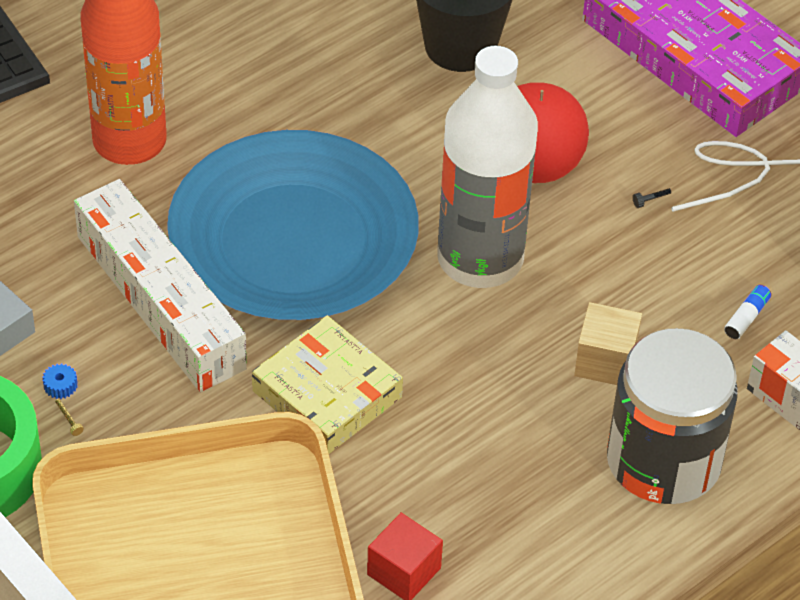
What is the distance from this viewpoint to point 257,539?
1.777 metres

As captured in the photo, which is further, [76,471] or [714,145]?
[714,145]

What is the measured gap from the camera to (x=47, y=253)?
1.943 m

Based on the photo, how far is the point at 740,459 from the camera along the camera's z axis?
72.34 inches

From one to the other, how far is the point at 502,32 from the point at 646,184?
0.664 feet

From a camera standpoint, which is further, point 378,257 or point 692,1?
point 692,1

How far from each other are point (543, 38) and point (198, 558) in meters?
0.590

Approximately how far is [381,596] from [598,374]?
0.252m

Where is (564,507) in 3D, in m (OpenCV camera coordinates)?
(0.119, 0.150, 1.806)

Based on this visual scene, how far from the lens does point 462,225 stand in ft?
6.181

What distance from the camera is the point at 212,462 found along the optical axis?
5.966 ft

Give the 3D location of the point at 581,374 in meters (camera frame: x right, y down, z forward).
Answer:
(0.136, 0.056, 1.878)

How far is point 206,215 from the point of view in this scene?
6.426ft

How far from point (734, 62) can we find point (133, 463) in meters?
0.607

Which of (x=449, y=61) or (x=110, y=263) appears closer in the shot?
(x=110, y=263)

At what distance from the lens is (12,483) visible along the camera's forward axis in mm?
1765

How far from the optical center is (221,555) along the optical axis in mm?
1768
